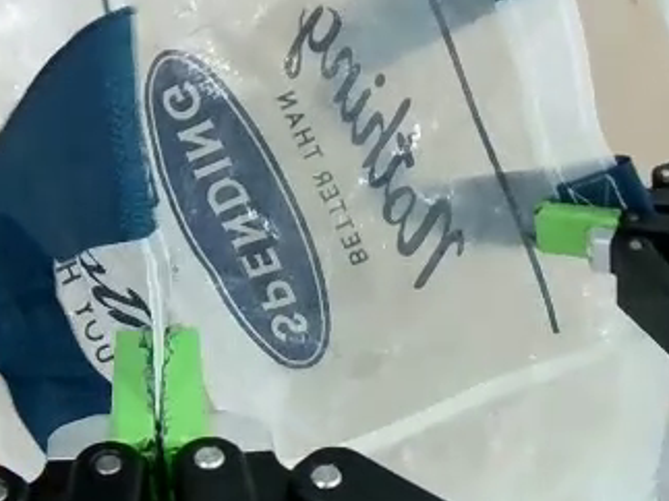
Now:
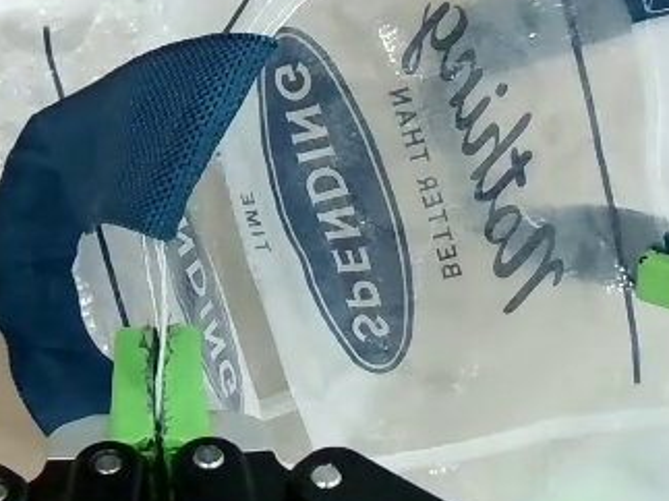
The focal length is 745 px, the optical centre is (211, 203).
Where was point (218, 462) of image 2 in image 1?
on the gripper
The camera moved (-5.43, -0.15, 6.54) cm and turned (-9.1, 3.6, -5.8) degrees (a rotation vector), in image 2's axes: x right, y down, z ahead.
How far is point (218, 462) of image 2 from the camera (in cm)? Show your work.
Same point in image 1: it moves with the camera, so can't triangulate
Estimated depth: about 10.9 cm
